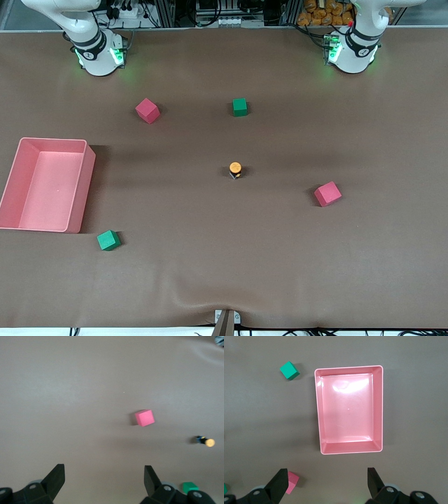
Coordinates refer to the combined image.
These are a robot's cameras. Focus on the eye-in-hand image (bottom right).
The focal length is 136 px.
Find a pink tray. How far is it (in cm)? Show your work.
Pixel: (378, 411)
Edges: (317, 412), (382, 408)
Span in pixels = √((382 - 317)² + (412 - 408)²) = 65 px
True span ≈ 24.6 cm
Distance from the camera = focal length × true span / span in pixels = 136 × 24.6 / 65 = 51.5 cm
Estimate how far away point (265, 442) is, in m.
0.63
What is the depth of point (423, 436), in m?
0.62
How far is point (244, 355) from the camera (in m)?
0.56
